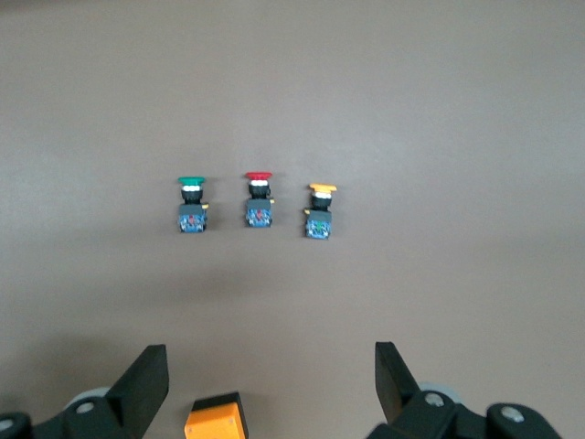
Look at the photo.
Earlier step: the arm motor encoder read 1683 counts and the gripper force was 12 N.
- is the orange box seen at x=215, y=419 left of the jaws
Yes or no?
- Yes.
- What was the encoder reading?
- The encoder reading was 1683 counts.
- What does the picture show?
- Three small figures with differently coloured tops lie on a plain grey surface, with black gripper parts and an orange and black object at the bottom edge.
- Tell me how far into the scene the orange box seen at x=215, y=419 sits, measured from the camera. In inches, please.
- 19.3 inches.
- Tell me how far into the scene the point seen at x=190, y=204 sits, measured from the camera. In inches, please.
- 19.5 inches.
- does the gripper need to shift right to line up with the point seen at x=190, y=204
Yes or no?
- No.
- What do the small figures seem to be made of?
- Probably plastic
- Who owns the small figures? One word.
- Unknown
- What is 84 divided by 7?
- 84 divided by 7 is 12.
